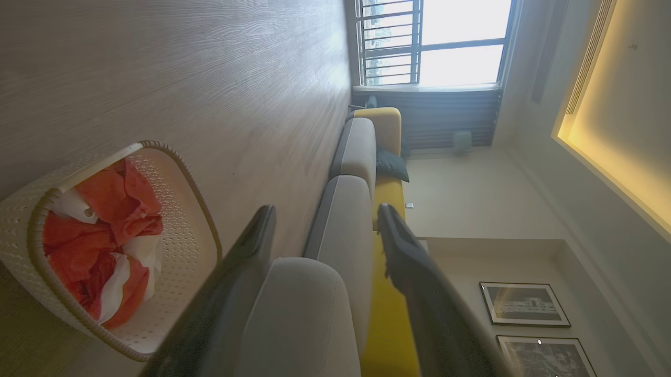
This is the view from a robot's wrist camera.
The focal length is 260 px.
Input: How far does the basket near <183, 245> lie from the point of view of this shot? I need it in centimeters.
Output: 50.8 centimeters
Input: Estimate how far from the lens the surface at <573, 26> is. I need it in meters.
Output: 2.762 meters
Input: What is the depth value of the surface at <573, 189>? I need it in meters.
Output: 2.809 meters
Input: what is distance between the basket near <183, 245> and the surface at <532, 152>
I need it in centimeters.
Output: 439.2 centimeters
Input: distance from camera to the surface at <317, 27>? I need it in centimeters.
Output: 191.7 centimeters
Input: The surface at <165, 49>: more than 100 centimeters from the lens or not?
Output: No
